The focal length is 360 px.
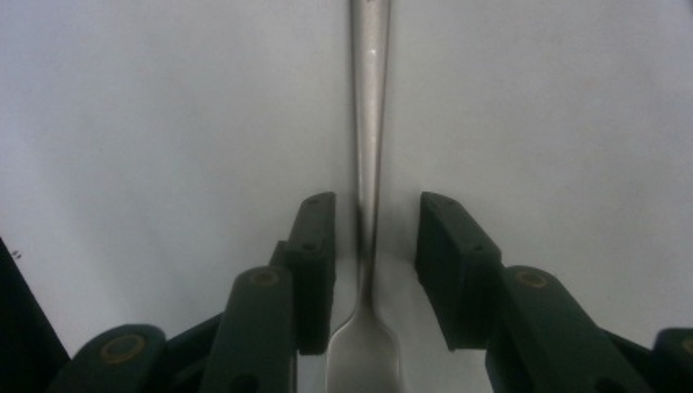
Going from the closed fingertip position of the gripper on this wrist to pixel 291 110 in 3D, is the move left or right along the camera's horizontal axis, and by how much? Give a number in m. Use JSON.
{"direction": "left", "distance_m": 0.026}

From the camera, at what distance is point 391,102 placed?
109 millimetres

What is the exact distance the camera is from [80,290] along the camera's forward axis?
0.116 meters

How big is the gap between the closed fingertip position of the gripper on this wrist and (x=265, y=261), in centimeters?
3.7

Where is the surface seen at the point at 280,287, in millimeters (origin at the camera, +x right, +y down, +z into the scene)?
(-12, 17, 65)

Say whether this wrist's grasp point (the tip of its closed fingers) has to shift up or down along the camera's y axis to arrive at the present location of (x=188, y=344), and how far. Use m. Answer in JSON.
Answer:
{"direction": "down", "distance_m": 0.020}

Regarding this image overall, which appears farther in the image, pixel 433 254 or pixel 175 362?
pixel 433 254

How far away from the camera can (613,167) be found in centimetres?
10.9

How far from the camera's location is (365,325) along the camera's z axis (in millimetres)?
113

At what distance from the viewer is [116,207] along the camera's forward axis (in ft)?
0.372

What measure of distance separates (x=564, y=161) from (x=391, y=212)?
0.056 meters

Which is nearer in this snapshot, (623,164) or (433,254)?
(433,254)

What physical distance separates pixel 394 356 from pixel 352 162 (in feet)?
0.206

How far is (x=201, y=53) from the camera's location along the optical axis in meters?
0.109

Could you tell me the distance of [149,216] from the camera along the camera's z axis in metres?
0.113

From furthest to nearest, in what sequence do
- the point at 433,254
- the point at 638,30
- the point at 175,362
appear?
1. the point at 638,30
2. the point at 433,254
3. the point at 175,362

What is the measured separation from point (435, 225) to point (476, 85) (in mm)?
52

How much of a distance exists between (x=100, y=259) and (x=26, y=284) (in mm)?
27

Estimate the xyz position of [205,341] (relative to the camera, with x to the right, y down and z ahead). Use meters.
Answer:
(-0.026, 0.026, 0.064)

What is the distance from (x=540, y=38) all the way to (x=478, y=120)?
3.0 cm

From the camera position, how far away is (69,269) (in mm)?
116

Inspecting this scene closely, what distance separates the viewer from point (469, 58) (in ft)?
0.352

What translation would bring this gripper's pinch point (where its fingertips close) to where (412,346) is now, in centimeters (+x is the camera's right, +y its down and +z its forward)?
(1.3, 4.2, 0.3)

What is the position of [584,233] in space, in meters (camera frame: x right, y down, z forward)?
(0.075, 0.011, 0.111)

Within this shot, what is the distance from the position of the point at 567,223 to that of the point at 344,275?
0.237 feet

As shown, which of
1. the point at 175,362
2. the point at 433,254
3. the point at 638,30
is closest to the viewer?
the point at 175,362
